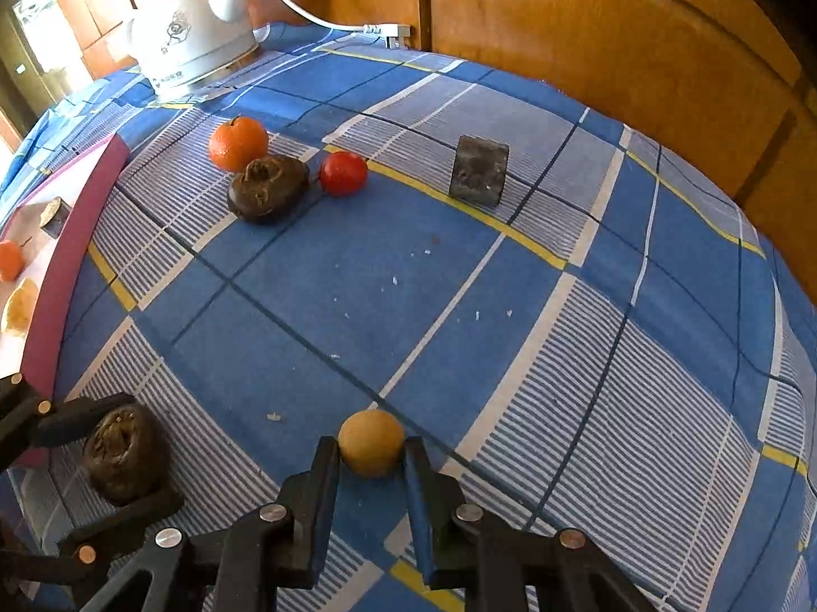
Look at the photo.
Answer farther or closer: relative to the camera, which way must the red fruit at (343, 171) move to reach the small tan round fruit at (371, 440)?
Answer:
closer
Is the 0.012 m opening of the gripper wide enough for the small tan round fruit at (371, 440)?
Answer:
no
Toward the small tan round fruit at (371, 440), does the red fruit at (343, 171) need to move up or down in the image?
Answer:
down
